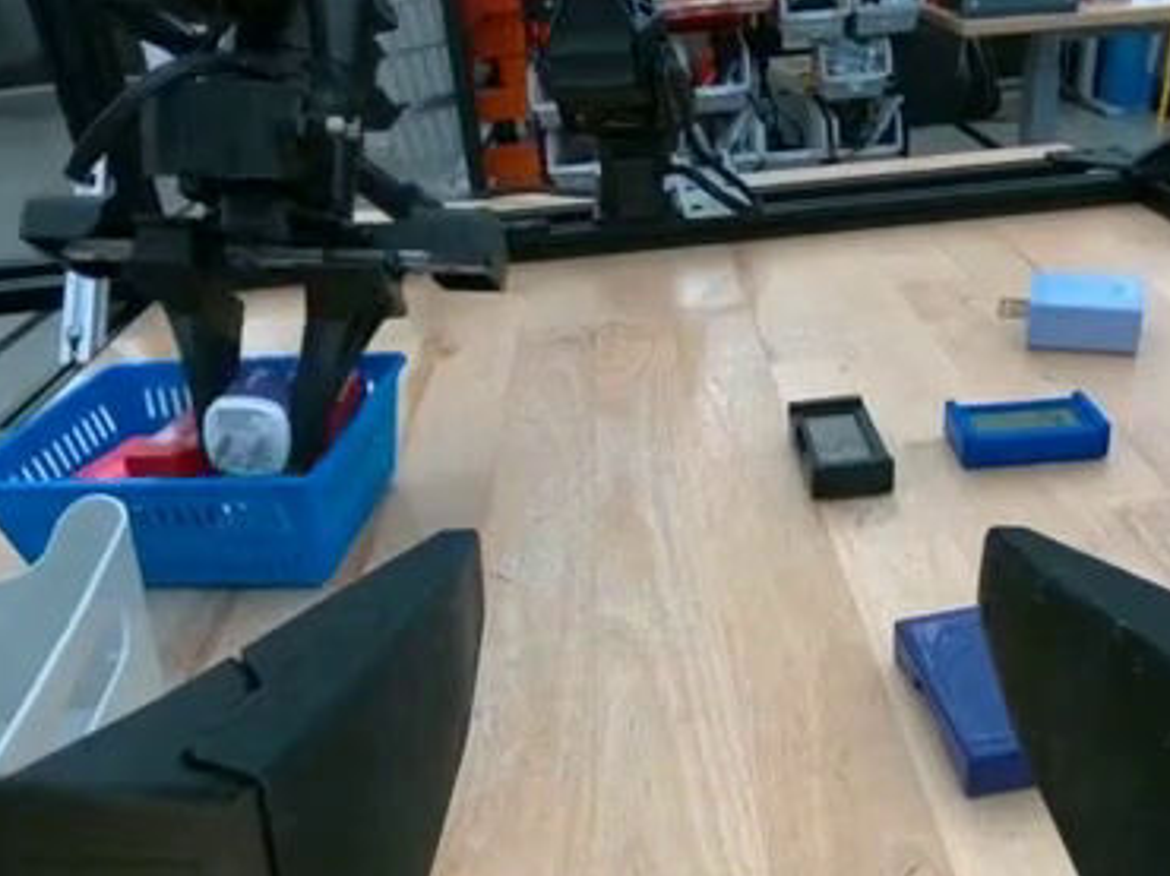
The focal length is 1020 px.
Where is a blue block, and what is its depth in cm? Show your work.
Position in the image: (937, 640)
Endpoints: (930, 615), (986, 793)
Apparent span = √((986 − 930)² + (793 − 615)²) = 187 px
Real span ≈ 5.7 cm
Distance = focal length × real span / apparent span = 1020 × 5.7 / 187 = 31.1 cm
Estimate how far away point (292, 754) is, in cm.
6.1
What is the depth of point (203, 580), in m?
0.40
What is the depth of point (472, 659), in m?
0.10
